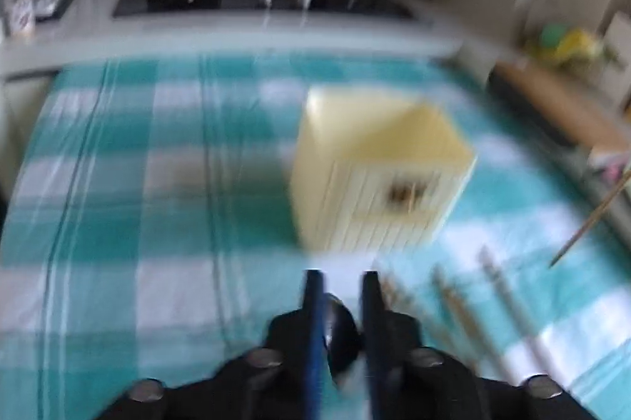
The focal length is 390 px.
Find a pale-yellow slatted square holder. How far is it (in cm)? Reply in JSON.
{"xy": [379, 170], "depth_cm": 32.5}
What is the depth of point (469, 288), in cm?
40.5
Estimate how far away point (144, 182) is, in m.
0.41
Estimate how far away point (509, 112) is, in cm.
77.0
